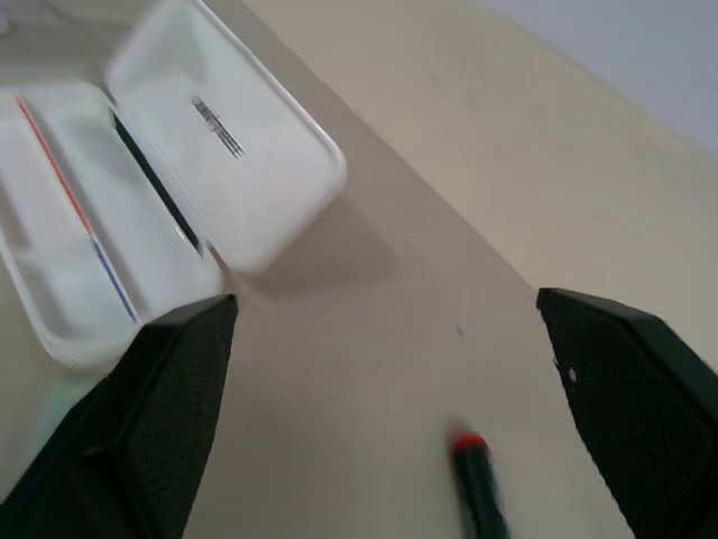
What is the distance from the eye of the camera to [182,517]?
0.07 m

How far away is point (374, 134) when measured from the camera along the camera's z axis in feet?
1.20

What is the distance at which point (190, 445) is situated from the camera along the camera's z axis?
72mm

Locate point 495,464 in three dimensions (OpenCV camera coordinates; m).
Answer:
(0.066, 0.091, 0.206)

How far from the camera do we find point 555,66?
0.53 metres

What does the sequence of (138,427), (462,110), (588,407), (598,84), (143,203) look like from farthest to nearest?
(598,84), (462,110), (143,203), (588,407), (138,427)

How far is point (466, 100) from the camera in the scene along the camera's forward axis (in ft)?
1.42

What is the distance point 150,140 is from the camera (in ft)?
0.81

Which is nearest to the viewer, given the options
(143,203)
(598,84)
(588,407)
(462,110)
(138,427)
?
(138,427)

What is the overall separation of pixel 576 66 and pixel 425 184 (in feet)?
1.17

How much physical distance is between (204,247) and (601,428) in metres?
0.19

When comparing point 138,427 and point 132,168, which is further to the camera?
point 132,168

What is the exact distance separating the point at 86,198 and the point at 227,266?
81 millimetres

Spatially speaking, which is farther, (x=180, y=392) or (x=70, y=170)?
(x=70, y=170)

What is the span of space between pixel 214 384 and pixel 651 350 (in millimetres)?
75

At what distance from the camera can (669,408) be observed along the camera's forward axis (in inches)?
2.40

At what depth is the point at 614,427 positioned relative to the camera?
0.07m

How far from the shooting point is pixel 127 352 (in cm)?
6.8

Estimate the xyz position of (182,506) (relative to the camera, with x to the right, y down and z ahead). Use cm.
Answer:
(-2.7, 3.7, 6.9)

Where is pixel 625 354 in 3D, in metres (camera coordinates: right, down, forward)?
(0.043, 0.013, 0.070)

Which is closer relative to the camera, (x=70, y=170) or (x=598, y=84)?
(x=70, y=170)
